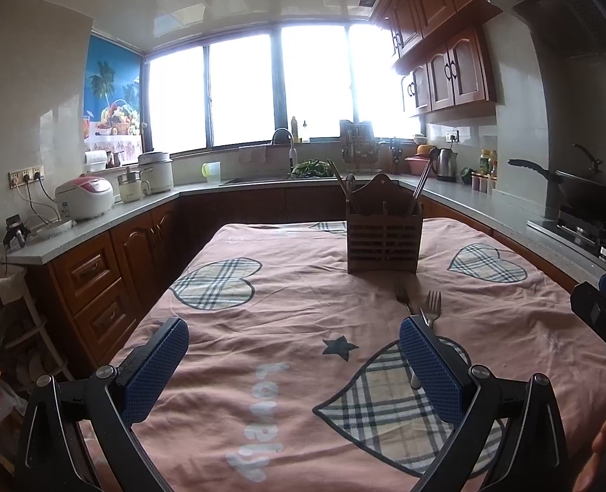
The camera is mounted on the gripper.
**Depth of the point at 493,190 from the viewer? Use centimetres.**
94.6 centimetres

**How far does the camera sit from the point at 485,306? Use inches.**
13.2 inches

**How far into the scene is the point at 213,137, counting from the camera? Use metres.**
2.113 metres

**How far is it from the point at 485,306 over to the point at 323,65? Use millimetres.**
2312 millimetres

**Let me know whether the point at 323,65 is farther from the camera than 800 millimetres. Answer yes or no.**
Yes

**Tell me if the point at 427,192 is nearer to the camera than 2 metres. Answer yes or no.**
Yes

